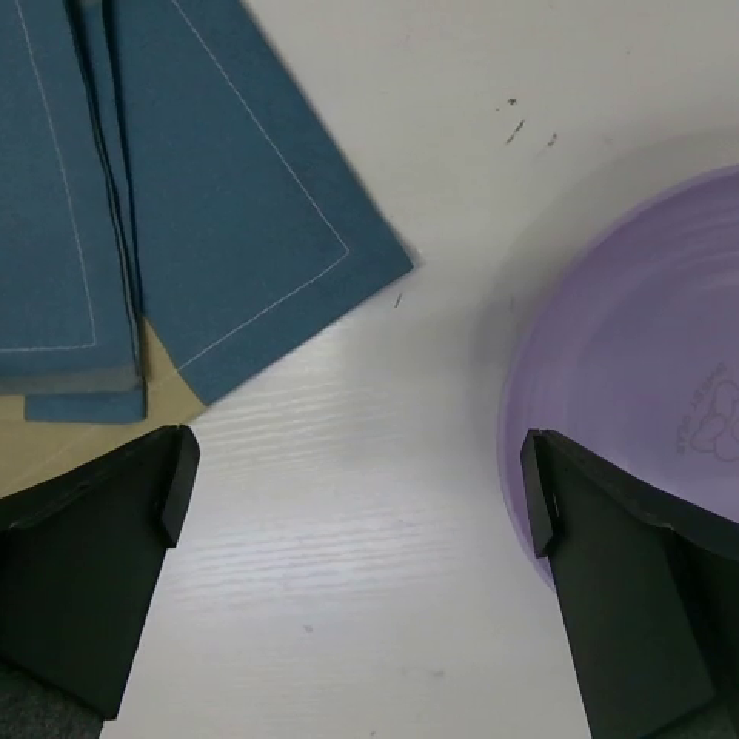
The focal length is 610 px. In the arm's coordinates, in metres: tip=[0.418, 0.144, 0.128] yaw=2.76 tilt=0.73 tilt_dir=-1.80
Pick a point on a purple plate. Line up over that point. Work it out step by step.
Purple plate: at (693, 350)
Spot straight below the gripper: (402, 372)
Gap right in the image ≈ 0.116 m
Gap up in the image ≈ 0.011 m
Image right, in the arm's axes = (cos(yaw), sin(yaw)) = (cos(2.76), sin(2.76)) = (-0.928, 0.372)
Image up, in the arm's axes = (-sin(yaw), cos(yaw)) = (-0.372, -0.928)
Move = gap right · image right + gap up · image up = 0.116 · (-0.928, 0.372) + 0.011 · (-0.372, -0.928) = (-0.112, 0.033) m
Goal = tip + move = (0.418, 0.144) + (-0.112, 0.033) = (0.306, 0.177) m
Distance to move = √((-0.112)² + 0.033²) = 0.117 m
Lined up before moving (within 0.02 m)? 0.117 ≥ 0.02, so no
